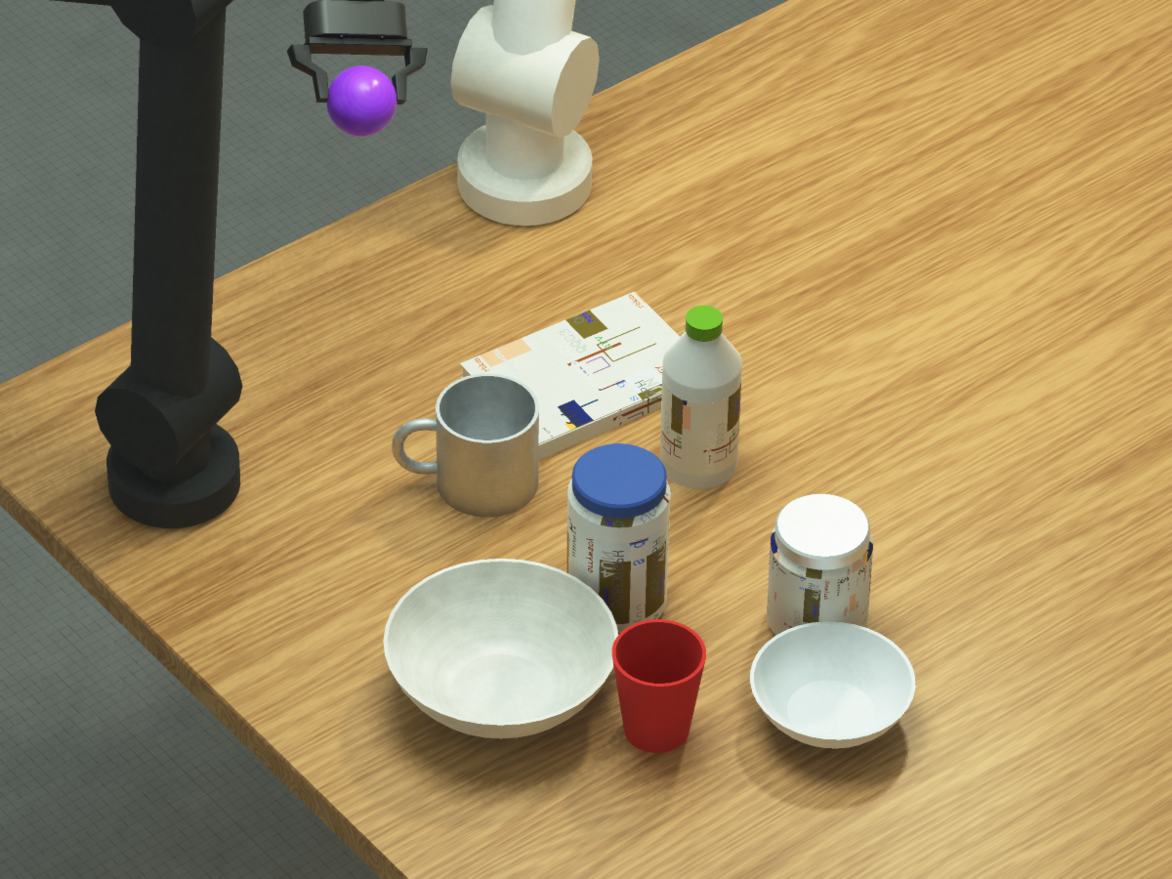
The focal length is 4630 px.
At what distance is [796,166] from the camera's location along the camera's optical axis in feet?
13.557

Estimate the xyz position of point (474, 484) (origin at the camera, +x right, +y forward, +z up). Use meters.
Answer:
(-0.091, 3.769, -0.037)

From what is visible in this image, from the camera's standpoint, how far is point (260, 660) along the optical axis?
366.7 centimetres

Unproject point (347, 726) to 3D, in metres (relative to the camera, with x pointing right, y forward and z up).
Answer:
(-0.187, 3.615, -0.224)

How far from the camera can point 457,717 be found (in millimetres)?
3544

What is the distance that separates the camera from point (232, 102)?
17.185 feet

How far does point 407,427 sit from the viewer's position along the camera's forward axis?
3769mm

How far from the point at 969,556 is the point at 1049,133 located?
0.561 metres

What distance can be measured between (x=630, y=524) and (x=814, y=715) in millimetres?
208

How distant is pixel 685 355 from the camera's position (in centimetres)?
374.5

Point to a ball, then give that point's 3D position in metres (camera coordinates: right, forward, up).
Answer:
(361, 101), at (-0.179, 3.695, 0.270)

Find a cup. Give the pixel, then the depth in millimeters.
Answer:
[657, 682], 3617 millimeters

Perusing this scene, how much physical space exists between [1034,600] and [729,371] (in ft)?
1.010

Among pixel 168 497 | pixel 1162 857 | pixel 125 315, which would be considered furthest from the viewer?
pixel 125 315

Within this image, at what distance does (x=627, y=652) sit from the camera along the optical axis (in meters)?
3.587

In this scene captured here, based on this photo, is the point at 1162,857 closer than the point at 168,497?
Yes

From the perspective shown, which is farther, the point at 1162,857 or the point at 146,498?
the point at 146,498

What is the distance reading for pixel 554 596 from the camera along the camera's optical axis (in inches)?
144.50

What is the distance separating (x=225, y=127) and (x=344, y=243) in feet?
3.897
